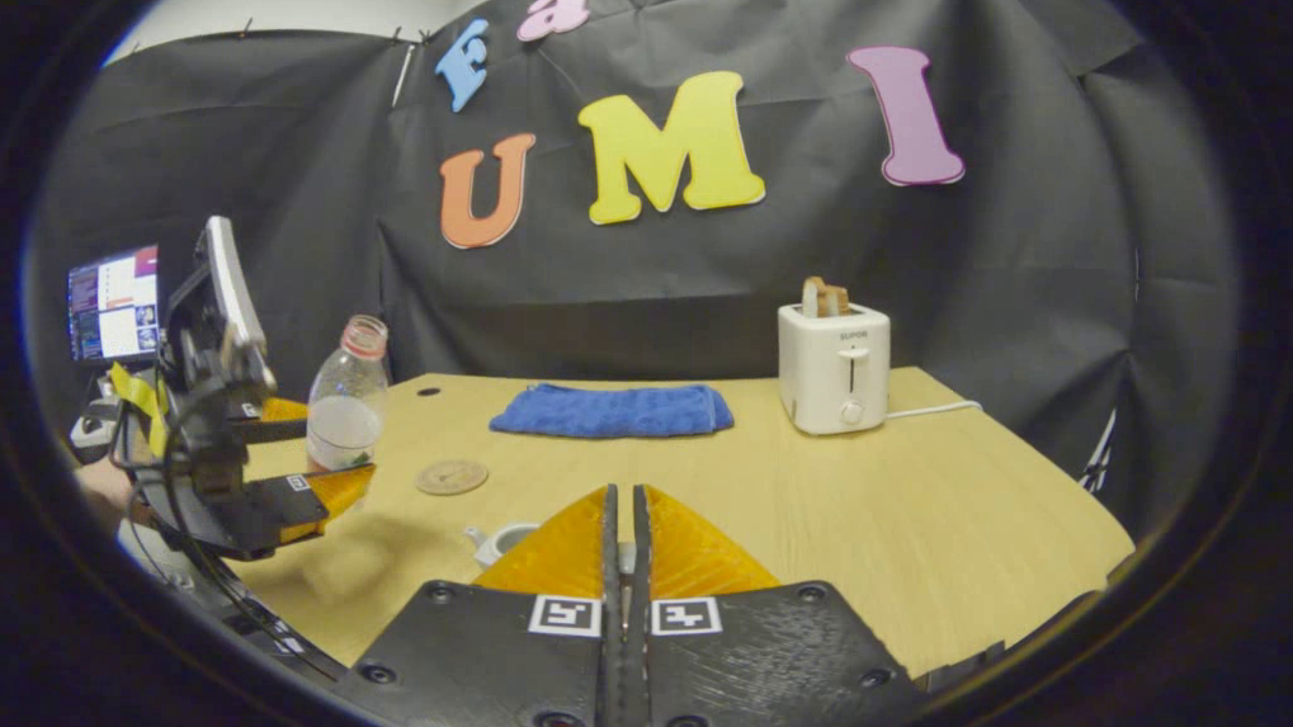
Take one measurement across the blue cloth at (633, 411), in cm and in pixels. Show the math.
Real span ≈ 35.6 cm
Edge pixels: (505, 410), (731, 412)
Apparent span = √((731 − 505)² + (412 − 410)²) = 226 px
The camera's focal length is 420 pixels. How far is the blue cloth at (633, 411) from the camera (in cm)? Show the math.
Depth = focal length × real span / apparent span = 420 × 35.6 / 226 = 66.2 cm
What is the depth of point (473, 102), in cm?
105.2
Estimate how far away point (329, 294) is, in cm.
112.9
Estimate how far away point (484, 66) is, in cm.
102.1
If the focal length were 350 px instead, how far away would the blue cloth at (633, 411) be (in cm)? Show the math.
Depth = focal length × real span / apparent span = 350 × 35.6 / 226 = 55.1 cm
